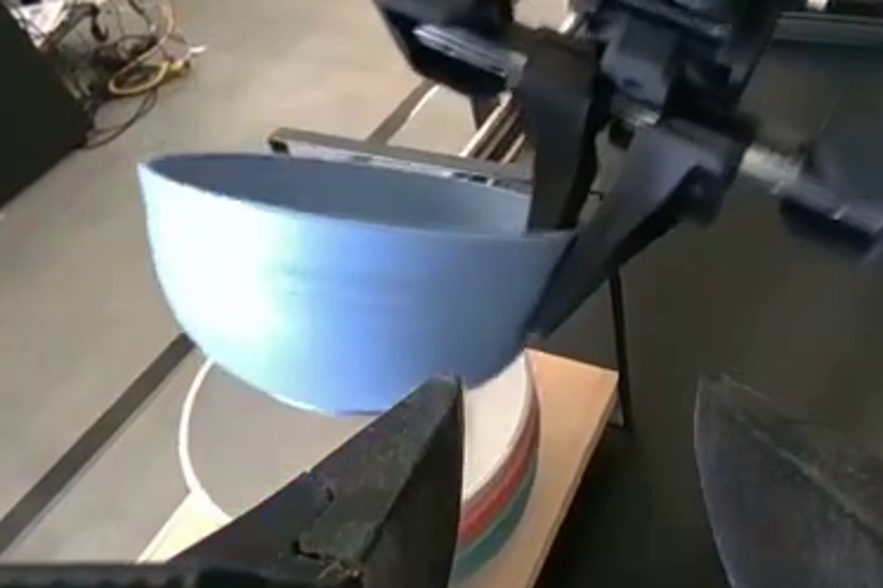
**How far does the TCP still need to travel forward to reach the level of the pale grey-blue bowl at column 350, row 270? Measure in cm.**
about 9.6cm

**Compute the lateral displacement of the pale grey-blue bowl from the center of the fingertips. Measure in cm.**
5.4cm to the left

